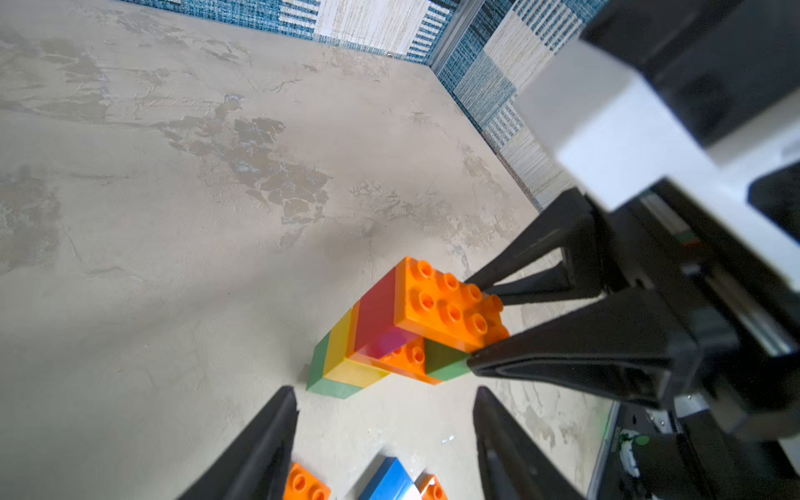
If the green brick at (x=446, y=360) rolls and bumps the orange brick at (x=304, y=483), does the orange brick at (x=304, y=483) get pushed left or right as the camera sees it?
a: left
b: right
a
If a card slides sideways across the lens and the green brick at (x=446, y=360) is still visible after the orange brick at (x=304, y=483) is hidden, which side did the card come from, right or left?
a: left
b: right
a
